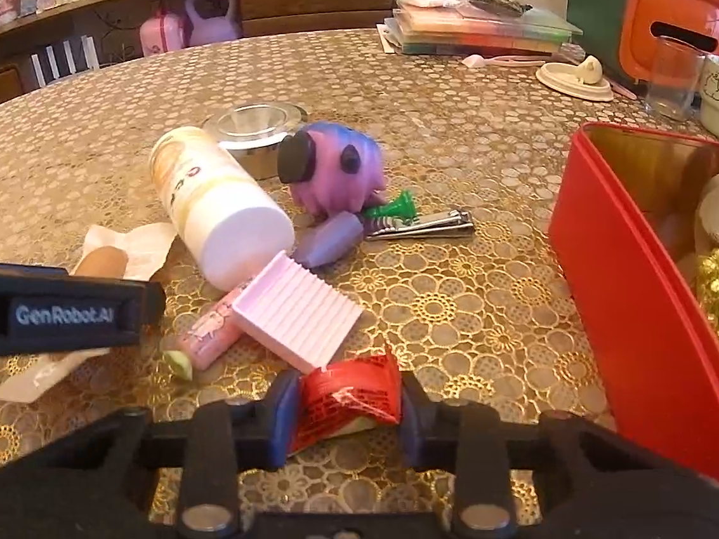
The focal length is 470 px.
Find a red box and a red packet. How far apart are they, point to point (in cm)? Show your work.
Red box: pixel (657, 320), depth ≈ 13.3 cm
Red packet: pixel (349, 399), depth ≈ 13.0 cm
Difference in the image plane ≈ 10.5 cm
Depth difference = 13.3 − 13.0 = 0.3 cm
Straight-line distance = √(difference in the image plane² + depth difference²) = √(10.5² + 0.3²) = 10.5 cm
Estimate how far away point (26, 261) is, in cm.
23.9
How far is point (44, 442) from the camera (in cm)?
15.4
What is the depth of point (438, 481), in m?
0.147
